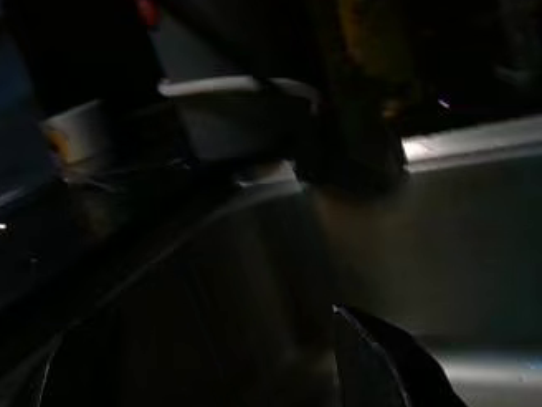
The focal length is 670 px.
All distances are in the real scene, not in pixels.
The direct distance between pixel column 329, row 96 and pixel column 445, row 121 works out to 105 mm.
The depth of pixel column 394, row 25 is 582 mm.
Measured in 3D, the distance from pixel column 299, row 242 to pixel column 511, row 300 is 173 mm.
Along the camera's viewing axis, pixel column 329, row 96 is 609 mm out.
Pixel column 511, row 300 sits 552 mm from the camera.
distance from pixel column 319, row 361 to pixel column 136, row 262 is roughly 206 mm
From the lens, pixel column 319, row 361 is about 622 mm away.
The z-distance from the camera to pixel column 136, row 262 is 520 mm.
